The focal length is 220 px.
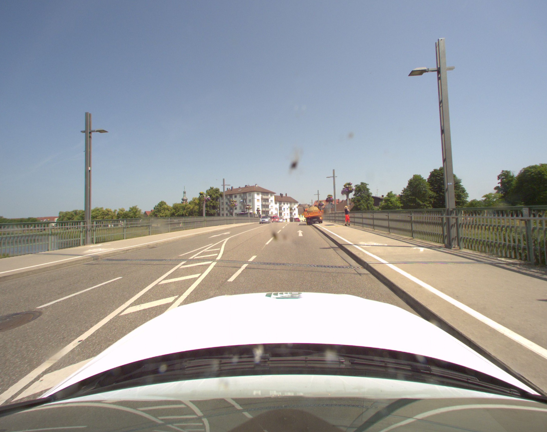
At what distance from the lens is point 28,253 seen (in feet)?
31.7

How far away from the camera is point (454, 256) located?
19.4ft

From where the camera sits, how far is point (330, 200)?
3315cm

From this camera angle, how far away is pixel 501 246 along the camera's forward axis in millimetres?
5335

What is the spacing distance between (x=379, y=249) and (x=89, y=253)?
37.4 feet

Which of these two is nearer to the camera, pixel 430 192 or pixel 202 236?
pixel 202 236

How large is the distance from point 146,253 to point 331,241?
8.79 metres

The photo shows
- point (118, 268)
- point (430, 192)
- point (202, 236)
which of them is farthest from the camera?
point (430, 192)

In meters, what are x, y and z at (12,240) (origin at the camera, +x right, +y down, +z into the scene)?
(-10.07, 0.92, 9.03)

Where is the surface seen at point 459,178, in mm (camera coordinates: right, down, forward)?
(57955, -11458, 66771)

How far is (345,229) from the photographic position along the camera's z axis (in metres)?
16.9

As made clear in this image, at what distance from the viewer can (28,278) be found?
638 centimetres

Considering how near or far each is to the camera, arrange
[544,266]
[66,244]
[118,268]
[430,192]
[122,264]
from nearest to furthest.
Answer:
[544,266], [118,268], [122,264], [66,244], [430,192]

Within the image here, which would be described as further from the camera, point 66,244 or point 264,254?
point 66,244

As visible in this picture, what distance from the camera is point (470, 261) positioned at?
5345mm

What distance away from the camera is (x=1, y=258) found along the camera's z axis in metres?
8.86

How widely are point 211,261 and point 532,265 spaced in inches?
312

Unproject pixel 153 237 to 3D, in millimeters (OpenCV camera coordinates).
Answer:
(-8098, 1451, 15518)

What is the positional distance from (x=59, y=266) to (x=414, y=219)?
43.5 ft

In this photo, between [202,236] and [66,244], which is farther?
[202,236]

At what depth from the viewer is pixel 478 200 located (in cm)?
6865

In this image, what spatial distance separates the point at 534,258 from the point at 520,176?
109m

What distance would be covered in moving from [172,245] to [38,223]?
532 cm
